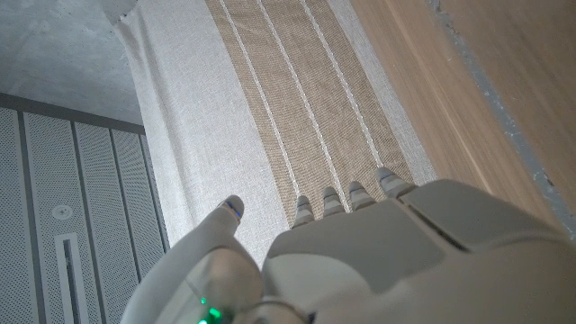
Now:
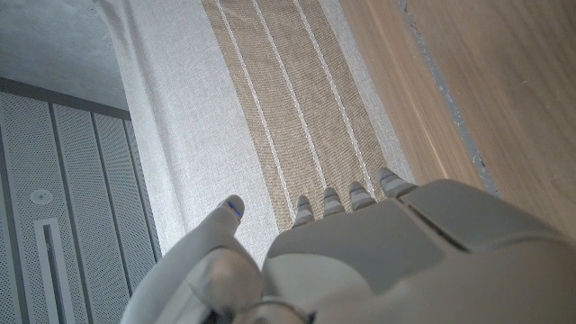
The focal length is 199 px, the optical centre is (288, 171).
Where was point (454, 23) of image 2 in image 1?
[510, 18]
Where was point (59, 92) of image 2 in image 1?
[81, 111]
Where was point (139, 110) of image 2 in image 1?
[154, 125]
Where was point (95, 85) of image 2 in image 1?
[114, 102]
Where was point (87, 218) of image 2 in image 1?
[104, 232]
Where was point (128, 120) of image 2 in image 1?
[143, 135]
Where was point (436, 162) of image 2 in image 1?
[477, 176]
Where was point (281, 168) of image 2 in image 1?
[296, 182]
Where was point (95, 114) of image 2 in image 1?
[113, 130]
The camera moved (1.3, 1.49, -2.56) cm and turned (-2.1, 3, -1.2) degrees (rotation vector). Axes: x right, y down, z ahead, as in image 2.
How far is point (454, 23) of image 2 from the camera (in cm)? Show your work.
Same point in image 1: (510, 18)
Lens distortion: small, but non-square pixels can throw off triangulation
Depth ≈ 18.9 cm
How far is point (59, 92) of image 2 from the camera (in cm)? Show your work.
Same point in image 1: (81, 111)
Lens distortion: small, but non-square pixels can throw off triangulation
Depth ≈ 111.4 cm
